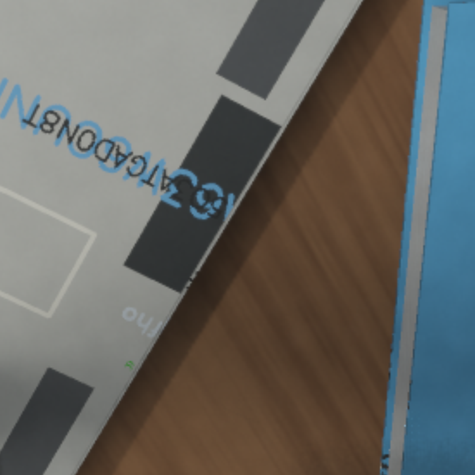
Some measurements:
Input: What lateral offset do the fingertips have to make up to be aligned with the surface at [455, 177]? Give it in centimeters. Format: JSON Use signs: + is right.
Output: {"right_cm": 4.3}
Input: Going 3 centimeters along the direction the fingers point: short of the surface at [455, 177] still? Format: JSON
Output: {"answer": false}
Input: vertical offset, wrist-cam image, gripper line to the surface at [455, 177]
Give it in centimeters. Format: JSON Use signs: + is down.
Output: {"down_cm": -4.5}
